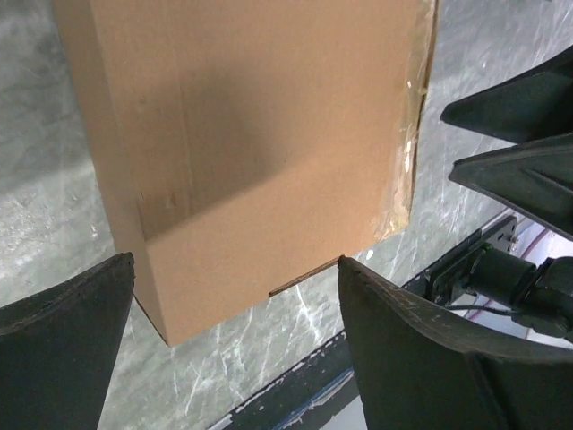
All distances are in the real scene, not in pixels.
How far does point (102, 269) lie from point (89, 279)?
1.1cm

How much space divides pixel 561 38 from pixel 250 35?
0.496m

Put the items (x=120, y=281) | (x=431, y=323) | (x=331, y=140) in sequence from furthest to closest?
(x=331, y=140), (x=120, y=281), (x=431, y=323)

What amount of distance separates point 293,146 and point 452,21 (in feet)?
0.799

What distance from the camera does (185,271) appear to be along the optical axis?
0.565 ft

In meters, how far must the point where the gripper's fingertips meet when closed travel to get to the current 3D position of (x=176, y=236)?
0.033

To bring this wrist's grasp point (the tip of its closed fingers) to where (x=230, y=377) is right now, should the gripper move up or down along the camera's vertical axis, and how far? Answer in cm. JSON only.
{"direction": "down", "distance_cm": 11.5}

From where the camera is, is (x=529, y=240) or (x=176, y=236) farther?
(x=529, y=240)

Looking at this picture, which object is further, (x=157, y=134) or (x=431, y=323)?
(x=157, y=134)

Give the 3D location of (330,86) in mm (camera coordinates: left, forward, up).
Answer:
(-21, 191, 63)

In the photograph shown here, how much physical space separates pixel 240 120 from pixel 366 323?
9.7cm

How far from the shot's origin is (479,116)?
292mm

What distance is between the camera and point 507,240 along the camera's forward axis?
1.895ft

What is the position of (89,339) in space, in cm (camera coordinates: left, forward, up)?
(5.6, 10.4, -3.5)

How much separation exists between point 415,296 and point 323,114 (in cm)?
11.5

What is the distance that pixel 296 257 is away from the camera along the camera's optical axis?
0.218 meters

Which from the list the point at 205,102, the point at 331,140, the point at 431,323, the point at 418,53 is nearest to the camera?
the point at 431,323

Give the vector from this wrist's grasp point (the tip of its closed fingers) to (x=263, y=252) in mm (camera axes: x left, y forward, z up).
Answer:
(-8, 52, -1)

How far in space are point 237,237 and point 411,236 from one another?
282mm

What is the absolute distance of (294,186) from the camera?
19.8 cm

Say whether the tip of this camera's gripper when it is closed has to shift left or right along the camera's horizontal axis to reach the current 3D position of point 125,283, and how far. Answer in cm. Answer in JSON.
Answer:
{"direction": "left", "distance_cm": 3.8}

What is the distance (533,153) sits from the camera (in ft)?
0.719

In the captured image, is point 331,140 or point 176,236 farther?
point 331,140

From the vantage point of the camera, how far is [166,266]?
16.5cm

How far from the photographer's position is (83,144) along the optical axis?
0.600ft

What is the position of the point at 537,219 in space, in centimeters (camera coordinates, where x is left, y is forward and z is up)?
(-14.5, 23.7, -0.2)

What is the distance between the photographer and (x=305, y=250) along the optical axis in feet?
0.723
